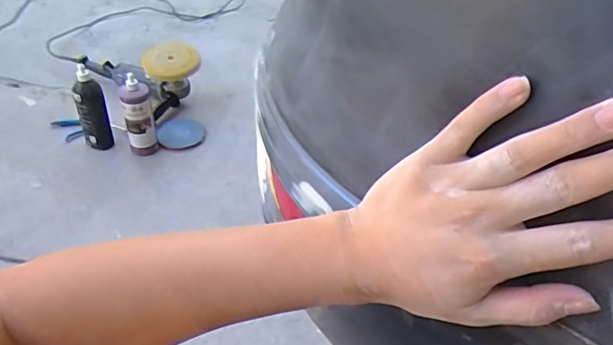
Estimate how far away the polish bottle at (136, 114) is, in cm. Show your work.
Endpoints: (129, 72), (147, 155)
True size ≈ 23.9 cm
Size in the image = sqrt((147 - 129)^2 + (155 - 72)^2) = 85 px
Focal length ≈ 480 px
Depth = focal length * true size / size in the image = 480 * 23.9 / 85 = 135.0 cm
